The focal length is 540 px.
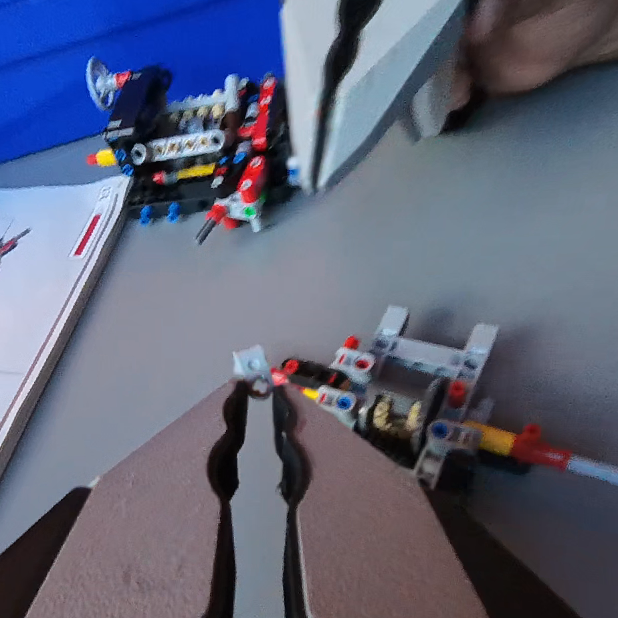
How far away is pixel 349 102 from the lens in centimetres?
18.2

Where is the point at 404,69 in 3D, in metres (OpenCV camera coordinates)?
(0.026, -0.066, 0.184)

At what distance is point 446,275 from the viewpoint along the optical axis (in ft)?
0.804

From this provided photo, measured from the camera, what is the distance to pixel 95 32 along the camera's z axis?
0.327 meters

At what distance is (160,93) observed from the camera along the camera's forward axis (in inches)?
12.06

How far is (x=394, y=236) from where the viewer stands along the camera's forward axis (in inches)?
10.46

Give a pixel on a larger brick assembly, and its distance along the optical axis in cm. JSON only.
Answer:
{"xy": [211, 150], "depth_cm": 28.0}

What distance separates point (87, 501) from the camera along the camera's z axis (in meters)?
0.083

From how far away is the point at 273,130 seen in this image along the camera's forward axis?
0.275m

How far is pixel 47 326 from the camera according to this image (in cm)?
25.2
